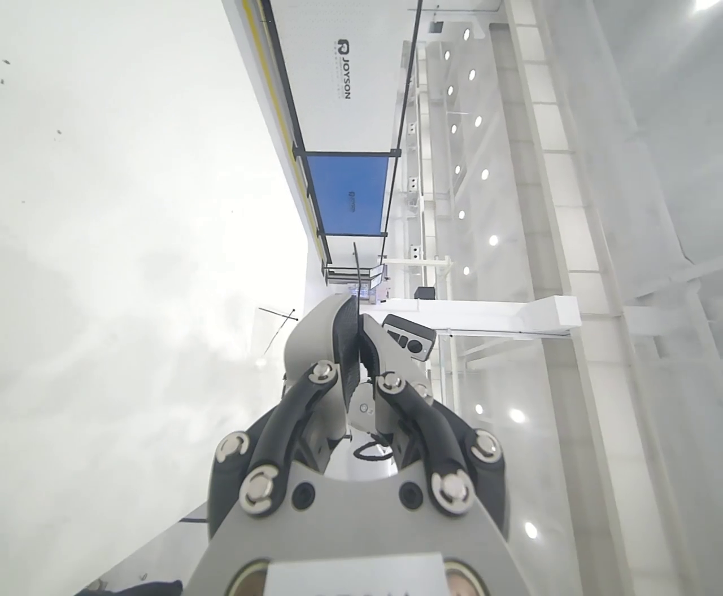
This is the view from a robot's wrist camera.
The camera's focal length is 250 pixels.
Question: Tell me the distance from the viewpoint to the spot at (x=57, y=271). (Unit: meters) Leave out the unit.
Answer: 0.152

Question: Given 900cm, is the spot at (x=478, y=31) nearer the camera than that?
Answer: yes

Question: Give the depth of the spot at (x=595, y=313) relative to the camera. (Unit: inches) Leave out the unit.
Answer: 96.6

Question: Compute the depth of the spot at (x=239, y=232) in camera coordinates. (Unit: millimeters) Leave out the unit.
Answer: 383

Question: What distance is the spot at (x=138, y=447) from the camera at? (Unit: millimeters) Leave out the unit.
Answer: 219

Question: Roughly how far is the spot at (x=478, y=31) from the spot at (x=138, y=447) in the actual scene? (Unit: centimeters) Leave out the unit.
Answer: 608.3

